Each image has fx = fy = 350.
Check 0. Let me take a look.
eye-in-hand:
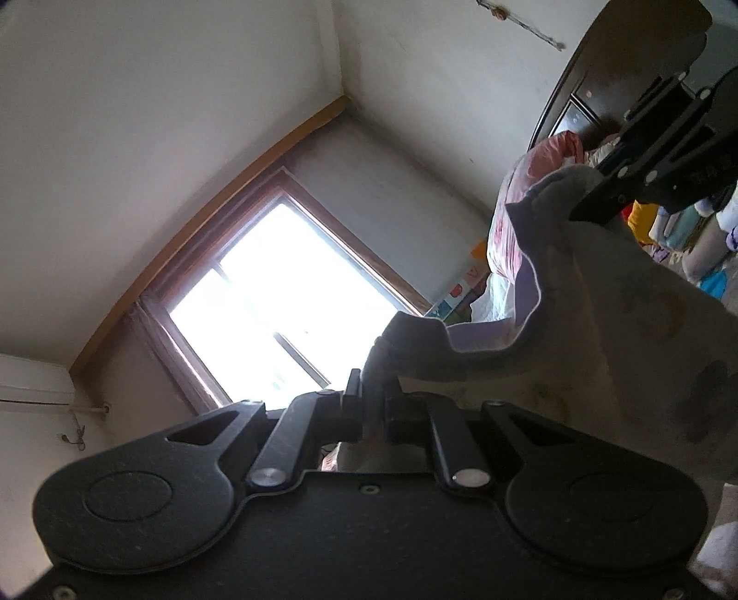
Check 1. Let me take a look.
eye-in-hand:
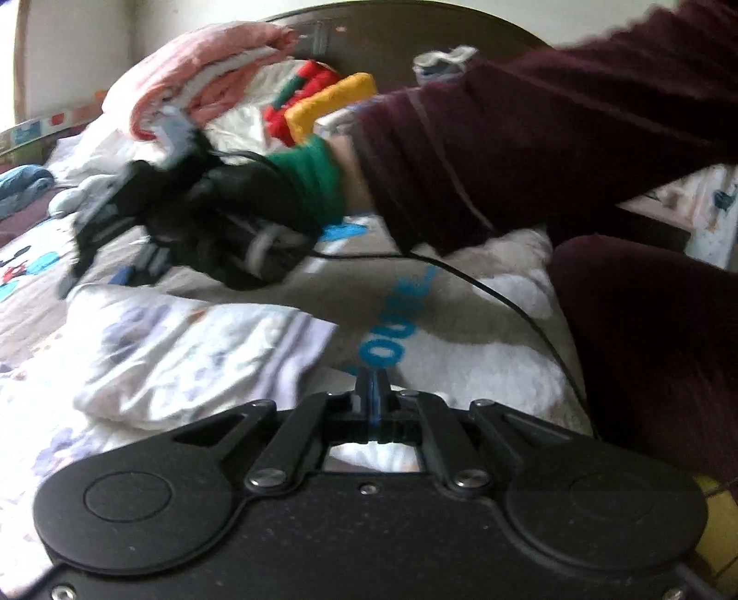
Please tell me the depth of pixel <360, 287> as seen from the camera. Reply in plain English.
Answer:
29 centimeters or so.
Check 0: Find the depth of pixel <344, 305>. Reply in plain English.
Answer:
Depth: 213 centimeters.
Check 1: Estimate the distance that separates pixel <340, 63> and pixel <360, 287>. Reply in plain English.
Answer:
Best guess: 104 centimeters.
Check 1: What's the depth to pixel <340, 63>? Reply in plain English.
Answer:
Pixel <340, 63> sits about 97 centimeters away.
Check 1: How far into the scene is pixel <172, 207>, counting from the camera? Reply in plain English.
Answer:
Pixel <172, 207> sits about 20 centimeters away.
